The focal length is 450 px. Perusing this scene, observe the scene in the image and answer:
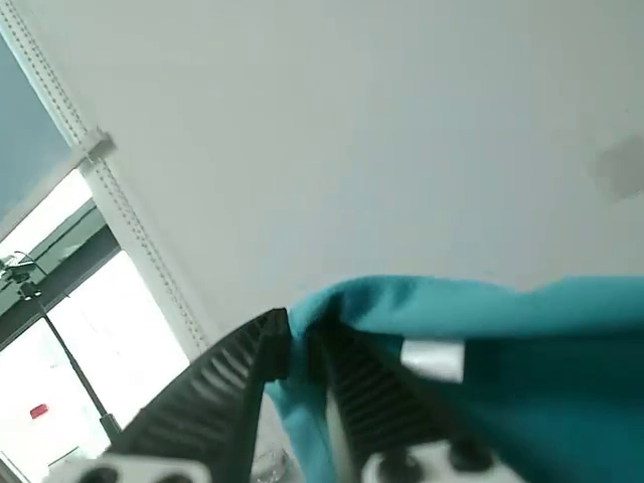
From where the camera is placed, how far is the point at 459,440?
0.083 m

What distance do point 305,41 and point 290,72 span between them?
0.142 feet

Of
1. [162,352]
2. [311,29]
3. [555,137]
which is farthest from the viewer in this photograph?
[162,352]

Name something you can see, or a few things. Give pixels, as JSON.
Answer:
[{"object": "white tag", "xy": [433, 359]}, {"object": "shirt", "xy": [504, 343]}, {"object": "window", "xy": [64, 331]}]

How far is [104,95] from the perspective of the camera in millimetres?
744

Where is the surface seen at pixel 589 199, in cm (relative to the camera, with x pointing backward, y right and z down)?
(-50.2, 29.7, -4.7)

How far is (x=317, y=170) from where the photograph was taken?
619 millimetres

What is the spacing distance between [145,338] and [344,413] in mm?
1816

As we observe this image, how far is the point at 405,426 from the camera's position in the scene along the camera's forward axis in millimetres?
87

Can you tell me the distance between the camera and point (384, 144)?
1.887 feet

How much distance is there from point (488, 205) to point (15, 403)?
2.343 m

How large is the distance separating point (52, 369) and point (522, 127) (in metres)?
2.081

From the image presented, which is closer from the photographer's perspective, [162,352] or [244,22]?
[244,22]

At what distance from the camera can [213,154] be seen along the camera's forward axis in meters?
0.682

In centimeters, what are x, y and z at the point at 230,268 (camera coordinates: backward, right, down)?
(-70.7, -13.9, 4.0)

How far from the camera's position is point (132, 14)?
69.2 centimetres

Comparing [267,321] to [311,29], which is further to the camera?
[311,29]

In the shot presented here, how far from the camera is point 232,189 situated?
26.78 inches
